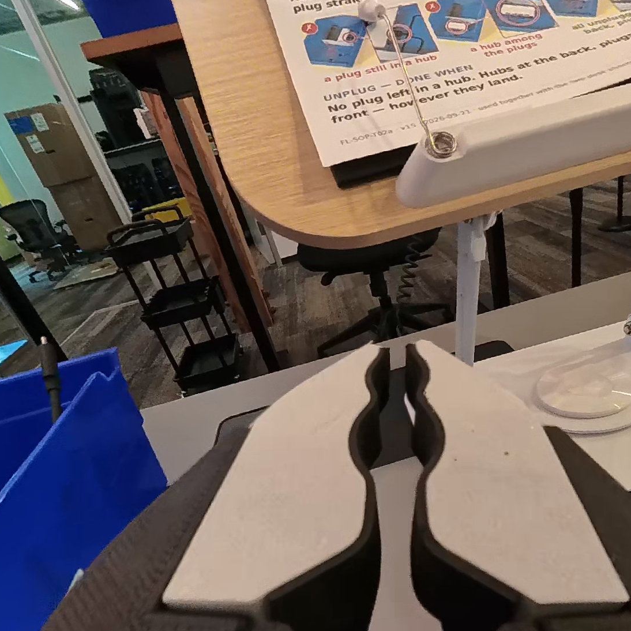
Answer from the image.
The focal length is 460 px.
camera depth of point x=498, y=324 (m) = 0.420
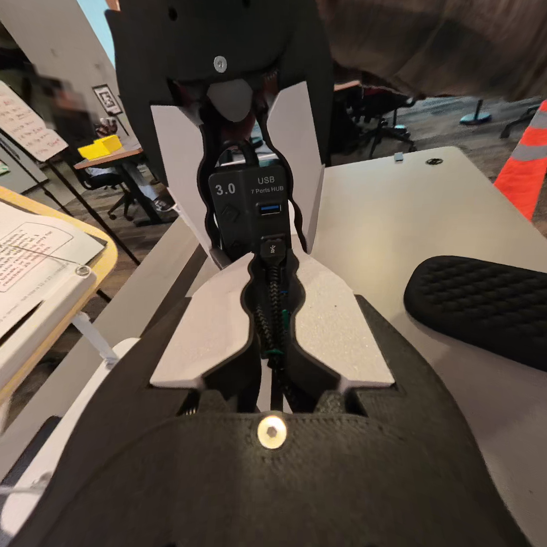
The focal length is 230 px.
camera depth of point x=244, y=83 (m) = 0.124
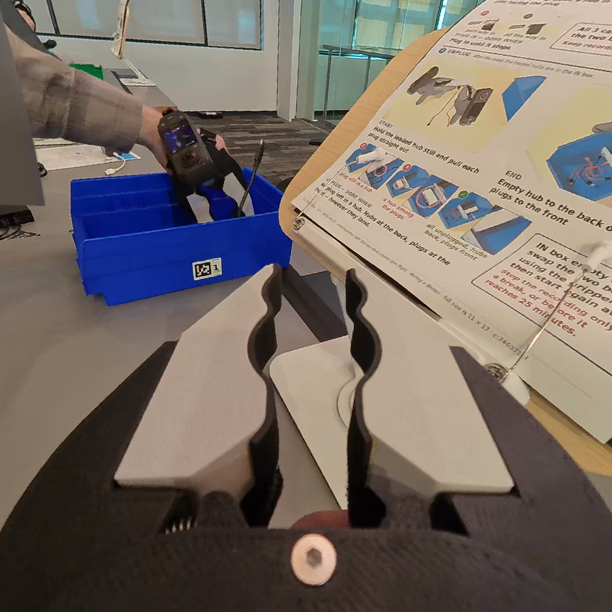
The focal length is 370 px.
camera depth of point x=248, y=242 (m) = 0.522
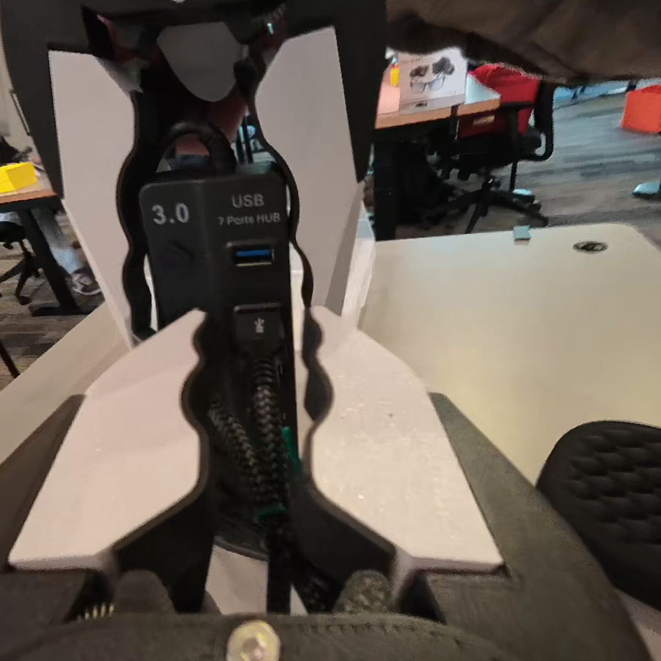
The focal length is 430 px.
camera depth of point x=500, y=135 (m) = 2.281
